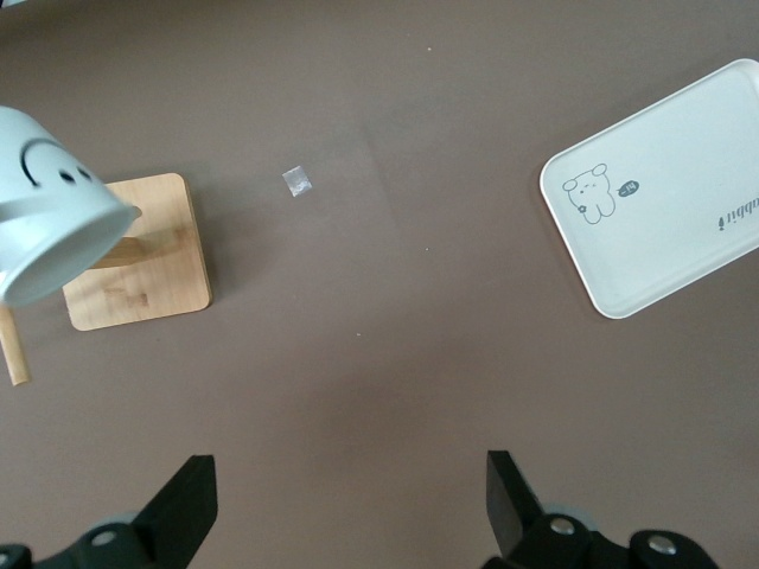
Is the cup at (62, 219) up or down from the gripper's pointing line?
Go up.
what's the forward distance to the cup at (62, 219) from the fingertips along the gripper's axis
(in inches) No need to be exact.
The cup at (62, 219): 4 inches.
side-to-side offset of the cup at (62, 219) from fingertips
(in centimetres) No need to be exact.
17 centimetres to the left, approximately.
